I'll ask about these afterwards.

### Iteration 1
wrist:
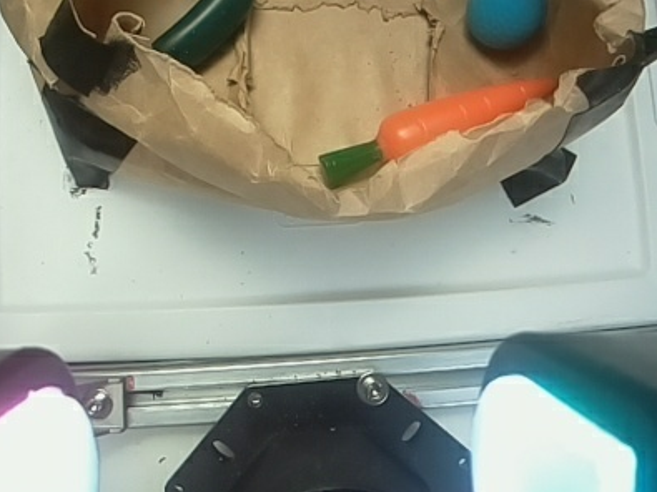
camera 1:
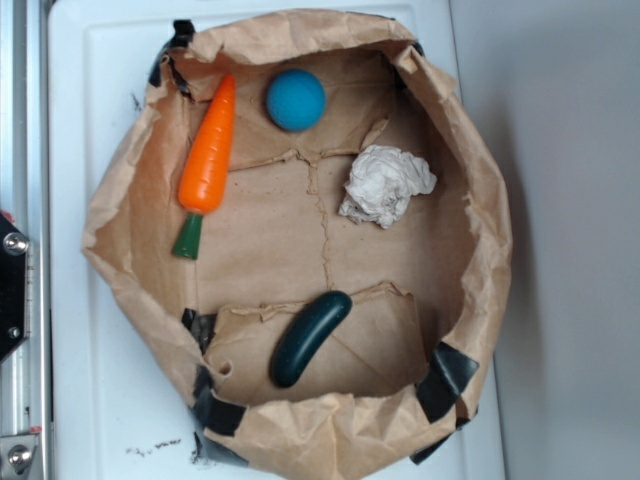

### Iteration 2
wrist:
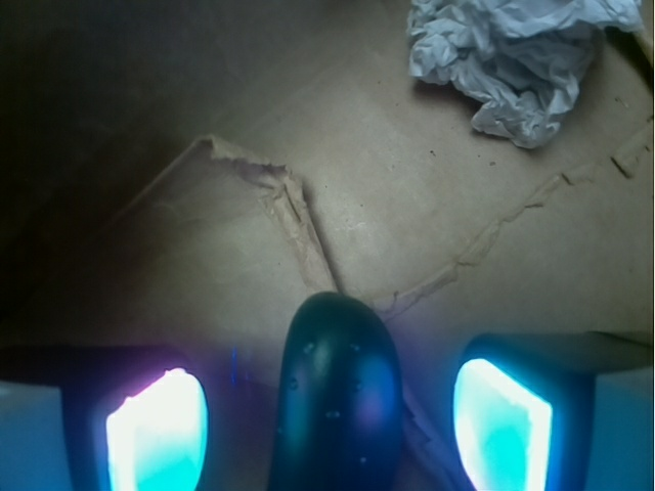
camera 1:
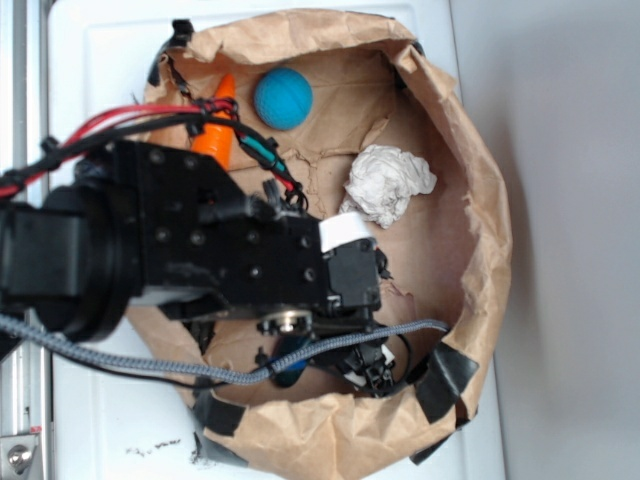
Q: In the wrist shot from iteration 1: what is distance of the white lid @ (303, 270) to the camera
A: 28.9cm.
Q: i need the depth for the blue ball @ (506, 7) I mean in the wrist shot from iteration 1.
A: Estimated at 26.5cm.
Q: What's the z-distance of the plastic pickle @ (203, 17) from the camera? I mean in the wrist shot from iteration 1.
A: Somewhere near 26.0cm.
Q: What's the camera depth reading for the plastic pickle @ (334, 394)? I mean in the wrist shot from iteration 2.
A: About 5.5cm from the camera.
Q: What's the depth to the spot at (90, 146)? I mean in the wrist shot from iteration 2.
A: Approximately 8.1cm.
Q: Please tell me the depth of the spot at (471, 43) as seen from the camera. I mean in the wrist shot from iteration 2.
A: Somewhere near 6.3cm.
